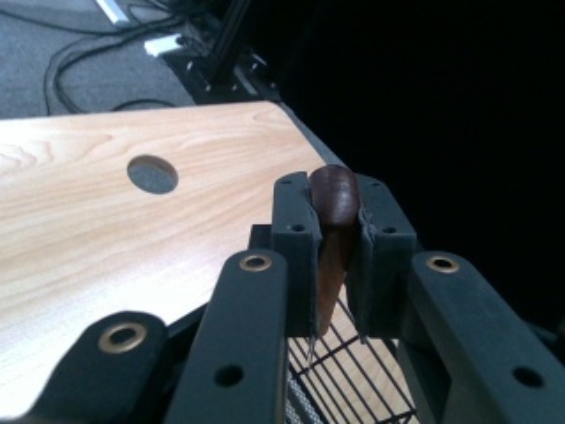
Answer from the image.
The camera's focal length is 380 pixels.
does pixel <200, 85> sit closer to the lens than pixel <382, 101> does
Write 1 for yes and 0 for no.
0
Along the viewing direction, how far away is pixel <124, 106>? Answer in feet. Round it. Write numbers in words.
Four feet.
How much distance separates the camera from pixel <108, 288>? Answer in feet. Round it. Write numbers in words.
One foot.
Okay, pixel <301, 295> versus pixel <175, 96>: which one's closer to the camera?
Pixel <301, 295>.
